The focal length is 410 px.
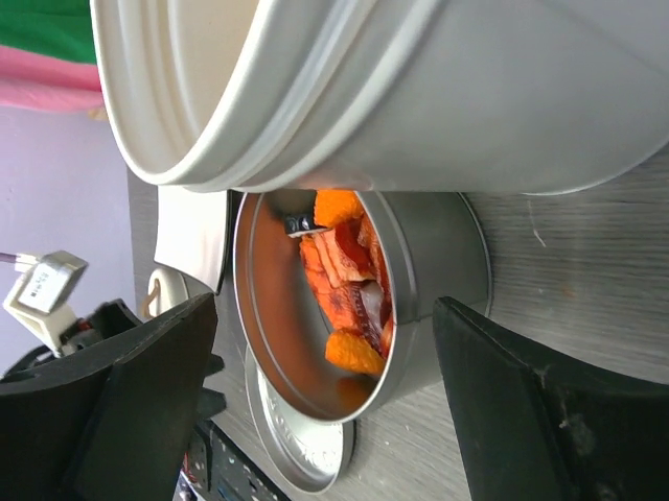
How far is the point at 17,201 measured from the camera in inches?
26.45

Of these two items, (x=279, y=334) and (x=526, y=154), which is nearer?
(x=526, y=154)

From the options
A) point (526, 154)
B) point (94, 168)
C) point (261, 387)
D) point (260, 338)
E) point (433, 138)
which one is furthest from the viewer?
point (94, 168)

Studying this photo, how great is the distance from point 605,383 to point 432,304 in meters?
0.096

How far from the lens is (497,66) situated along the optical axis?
0.216 feet

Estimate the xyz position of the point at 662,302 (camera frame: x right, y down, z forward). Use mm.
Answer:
(114, 16, 139)

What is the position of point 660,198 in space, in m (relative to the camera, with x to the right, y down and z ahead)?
(0.112, -0.019, 0.137)

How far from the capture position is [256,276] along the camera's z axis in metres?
0.263

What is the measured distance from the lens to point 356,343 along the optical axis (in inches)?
8.97

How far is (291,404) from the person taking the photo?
0.223m

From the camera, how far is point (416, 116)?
67 mm

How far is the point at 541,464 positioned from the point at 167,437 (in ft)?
0.289

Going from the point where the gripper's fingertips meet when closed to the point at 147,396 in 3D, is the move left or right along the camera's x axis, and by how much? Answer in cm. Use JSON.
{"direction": "left", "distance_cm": 4.0}

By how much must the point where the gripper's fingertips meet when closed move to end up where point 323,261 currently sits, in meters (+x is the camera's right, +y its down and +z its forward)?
(-0.001, -0.014, 0.086)

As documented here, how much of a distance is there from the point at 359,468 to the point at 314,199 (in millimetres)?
183

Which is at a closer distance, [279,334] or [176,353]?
[176,353]

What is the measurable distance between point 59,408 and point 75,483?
0.018 metres

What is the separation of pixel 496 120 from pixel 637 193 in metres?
0.098

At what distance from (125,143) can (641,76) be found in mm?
119

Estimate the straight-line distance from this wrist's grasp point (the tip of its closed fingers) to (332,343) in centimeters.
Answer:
9.2

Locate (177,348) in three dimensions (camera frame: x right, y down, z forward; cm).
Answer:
(-4.2, 2.6, 11.3)

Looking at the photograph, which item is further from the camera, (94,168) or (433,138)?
(94,168)

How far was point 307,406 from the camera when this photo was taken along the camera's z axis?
0.723 feet

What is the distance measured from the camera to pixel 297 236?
265 mm

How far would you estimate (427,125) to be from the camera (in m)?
0.071

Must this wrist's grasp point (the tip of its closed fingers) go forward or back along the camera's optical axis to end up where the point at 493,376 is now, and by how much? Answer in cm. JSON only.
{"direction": "back", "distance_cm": 5.5}

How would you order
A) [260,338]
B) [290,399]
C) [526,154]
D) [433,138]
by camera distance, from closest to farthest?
[433,138], [526,154], [290,399], [260,338]
